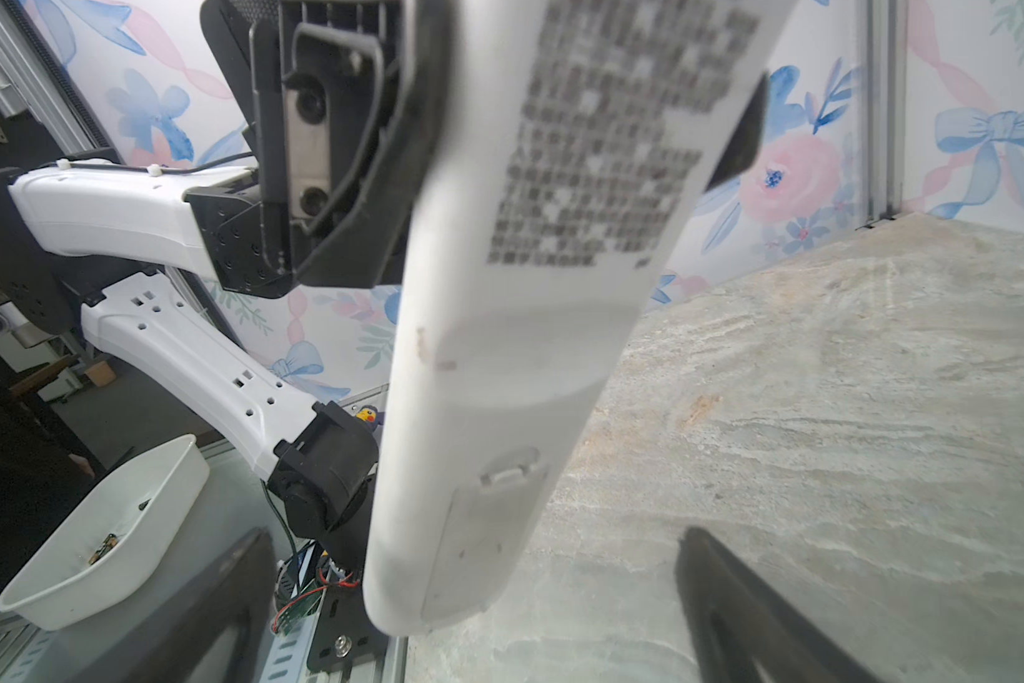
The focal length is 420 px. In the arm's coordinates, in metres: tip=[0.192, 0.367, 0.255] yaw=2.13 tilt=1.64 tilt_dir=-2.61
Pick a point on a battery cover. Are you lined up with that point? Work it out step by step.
Battery cover: pixel (479, 540)
Where the gripper would land if lowered vertically: (471, 551)
Offset right in the image ≈ -0.001 m
Offset up in the image ≈ 0.010 m
Image right, in the arm's axes = (cos(yaw), sin(yaw)) = (cos(2.13), sin(2.13)) = (-0.531, 0.848)
Image up, in the arm's axes = (-sin(yaw), cos(yaw)) = (-0.848, -0.531)
Move = offset right × image right + offset up × image up = -0.001 × (-0.531, 0.848) + 0.010 × (-0.848, -0.531) = (-0.008, -0.006) m
Goal = tip + move = (0.192, 0.367) + (-0.008, -0.006) = (0.184, 0.361) m
Distance to move = √((-0.008)² + (-0.006)²) = 0.010 m
Lined up (within 0.02 m)? 0.010 < 0.02, so yes
